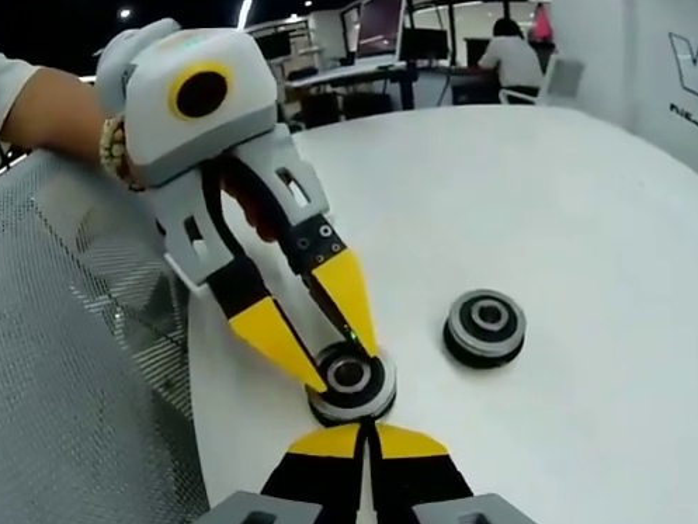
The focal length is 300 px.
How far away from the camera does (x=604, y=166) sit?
0.329 m

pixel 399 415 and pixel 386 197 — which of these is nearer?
pixel 399 415

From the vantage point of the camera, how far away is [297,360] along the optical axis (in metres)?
0.115

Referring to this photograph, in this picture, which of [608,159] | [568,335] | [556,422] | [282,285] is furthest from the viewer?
[608,159]

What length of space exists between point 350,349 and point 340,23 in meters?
5.605

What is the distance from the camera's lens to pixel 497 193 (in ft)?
0.893

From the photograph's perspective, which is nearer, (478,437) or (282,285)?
(478,437)

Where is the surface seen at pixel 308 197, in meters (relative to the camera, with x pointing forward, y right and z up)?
(0.139, -0.020, 0.031)

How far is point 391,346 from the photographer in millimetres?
155

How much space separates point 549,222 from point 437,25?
470.6 centimetres

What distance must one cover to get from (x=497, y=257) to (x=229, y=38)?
21.4 cm

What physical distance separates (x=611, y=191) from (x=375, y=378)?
15.16 inches

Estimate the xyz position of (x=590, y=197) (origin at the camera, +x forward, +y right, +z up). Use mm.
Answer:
(254, 278, 80)

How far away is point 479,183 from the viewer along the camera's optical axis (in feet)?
0.955

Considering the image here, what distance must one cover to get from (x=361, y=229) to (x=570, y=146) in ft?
1.482

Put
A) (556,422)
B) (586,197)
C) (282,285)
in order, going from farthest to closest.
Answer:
(586,197)
(282,285)
(556,422)

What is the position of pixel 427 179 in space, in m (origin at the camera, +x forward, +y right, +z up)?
(0.309, 0.085, 0.092)

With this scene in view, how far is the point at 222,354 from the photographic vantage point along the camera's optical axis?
16.5cm

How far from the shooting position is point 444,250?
0.695 feet

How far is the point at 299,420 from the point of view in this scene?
12.8cm

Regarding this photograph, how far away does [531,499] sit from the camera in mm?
77

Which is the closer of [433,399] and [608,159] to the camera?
[433,399]

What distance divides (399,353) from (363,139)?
15.35 inches
